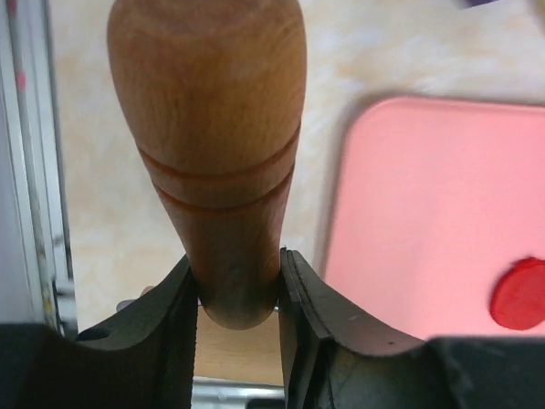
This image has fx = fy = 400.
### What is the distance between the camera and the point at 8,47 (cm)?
About 25.5 cm

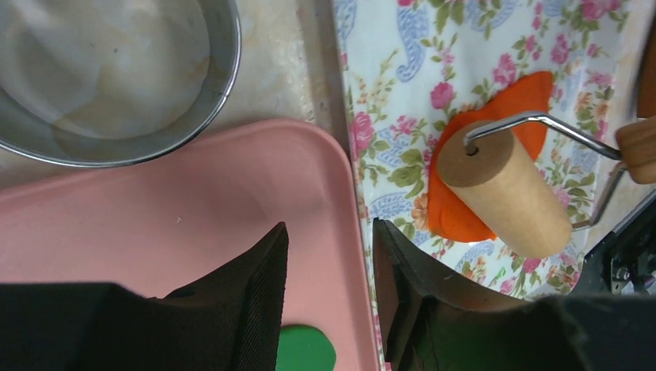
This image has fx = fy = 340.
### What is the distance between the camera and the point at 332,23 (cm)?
About 14.5 cm

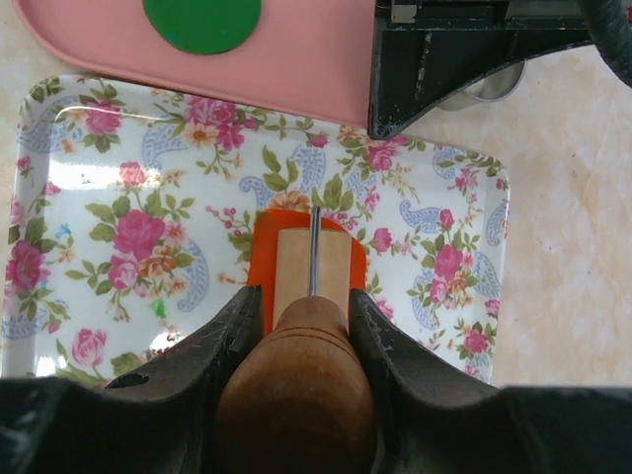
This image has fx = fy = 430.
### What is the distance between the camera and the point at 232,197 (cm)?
About 24.1 cm

